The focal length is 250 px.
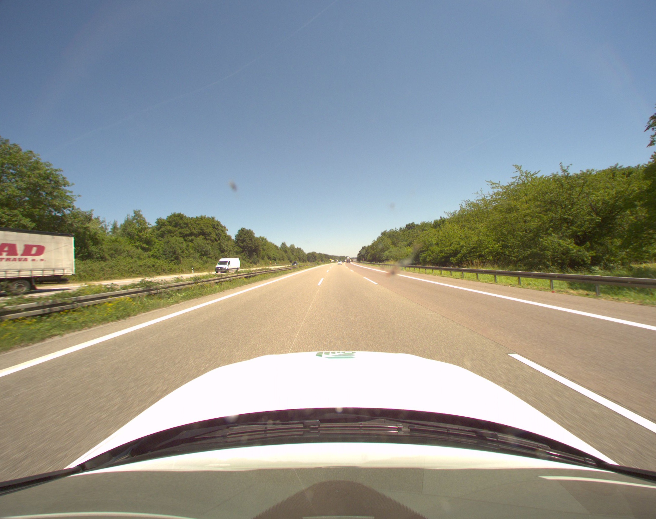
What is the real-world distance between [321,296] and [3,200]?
32707 millimetres

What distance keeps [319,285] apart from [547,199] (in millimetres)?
19021

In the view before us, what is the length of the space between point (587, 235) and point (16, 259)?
3756 centimetres

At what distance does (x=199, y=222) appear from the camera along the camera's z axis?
63285 millimetres

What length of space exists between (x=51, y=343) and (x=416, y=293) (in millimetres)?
11225

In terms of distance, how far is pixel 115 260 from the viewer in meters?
34.5

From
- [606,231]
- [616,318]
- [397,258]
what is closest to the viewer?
[616,318]

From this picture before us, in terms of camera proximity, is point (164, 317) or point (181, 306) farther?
point (181, 306)

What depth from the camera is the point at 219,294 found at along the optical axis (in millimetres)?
12244

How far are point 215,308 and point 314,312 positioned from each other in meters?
3.63

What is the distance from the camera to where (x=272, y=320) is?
6396mm

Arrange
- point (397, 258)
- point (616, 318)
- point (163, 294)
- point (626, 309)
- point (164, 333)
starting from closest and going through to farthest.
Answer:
1. point (164, 333)
2. point (616, 318)
3. point (626, 309)
4. point (163, 294)
5. point (397, 258)

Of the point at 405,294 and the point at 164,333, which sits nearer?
the point at 164,333

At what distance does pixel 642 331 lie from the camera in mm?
4880

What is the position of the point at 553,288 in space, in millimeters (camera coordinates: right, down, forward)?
(10490, 1430, 11630)

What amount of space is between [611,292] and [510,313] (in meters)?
8.49

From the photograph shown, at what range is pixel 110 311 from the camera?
730 centimetres

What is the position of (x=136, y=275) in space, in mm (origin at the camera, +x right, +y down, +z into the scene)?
(-28102, 2489, 35204)

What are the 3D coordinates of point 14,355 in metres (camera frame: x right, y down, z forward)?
(-5.63, 1.69, 4.34)

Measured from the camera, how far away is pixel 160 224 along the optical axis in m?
58.7

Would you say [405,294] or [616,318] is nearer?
[616,318]

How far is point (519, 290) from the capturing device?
11171 millimetres

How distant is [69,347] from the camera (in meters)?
4.71
